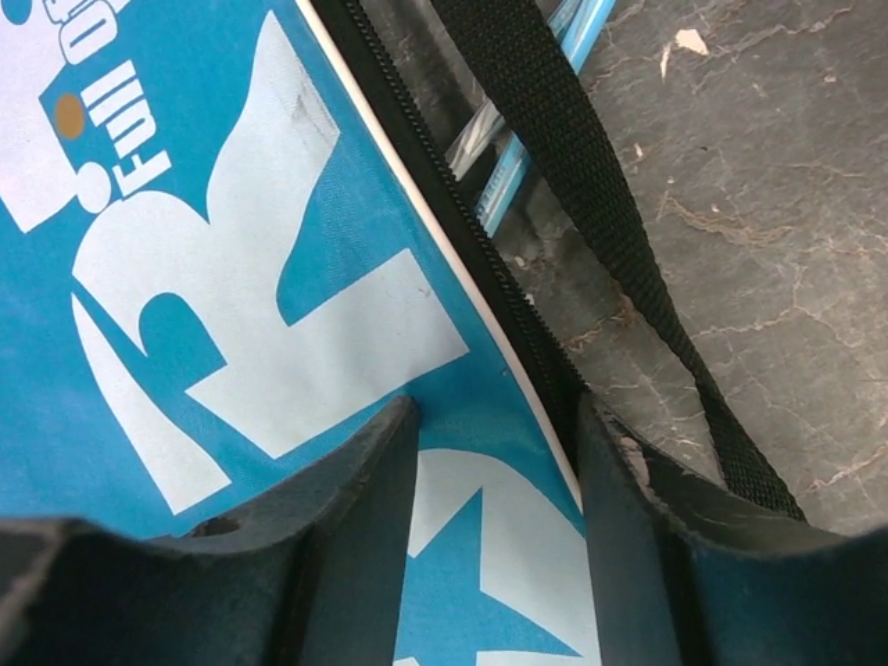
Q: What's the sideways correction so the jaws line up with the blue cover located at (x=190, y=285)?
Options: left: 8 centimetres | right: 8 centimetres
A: left: 8 centimetres
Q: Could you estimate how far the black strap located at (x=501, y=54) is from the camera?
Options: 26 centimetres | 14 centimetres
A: 14 centimetres
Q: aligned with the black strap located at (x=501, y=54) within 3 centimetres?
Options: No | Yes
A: No
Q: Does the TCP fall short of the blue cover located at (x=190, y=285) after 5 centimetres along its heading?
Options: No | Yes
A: No
